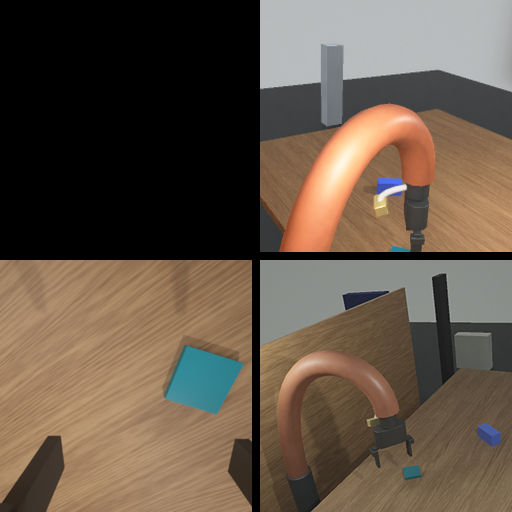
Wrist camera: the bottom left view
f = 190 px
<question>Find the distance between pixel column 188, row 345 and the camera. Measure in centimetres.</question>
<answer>I'd say 18.6 centimetres.</answer>
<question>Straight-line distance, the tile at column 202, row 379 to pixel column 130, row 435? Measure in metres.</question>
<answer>About 0.101 metres, straight-line.</answer>
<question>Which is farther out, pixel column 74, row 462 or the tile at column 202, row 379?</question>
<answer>Pixel column 74, row 462 sits farther back.</answer>
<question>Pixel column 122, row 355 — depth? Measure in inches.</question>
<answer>Maybe 7.5 inches.</answer>
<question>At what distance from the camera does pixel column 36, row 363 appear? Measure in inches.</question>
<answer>About 7.7 inches.</answer>
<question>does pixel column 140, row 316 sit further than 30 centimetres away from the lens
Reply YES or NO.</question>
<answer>NO.</answer>
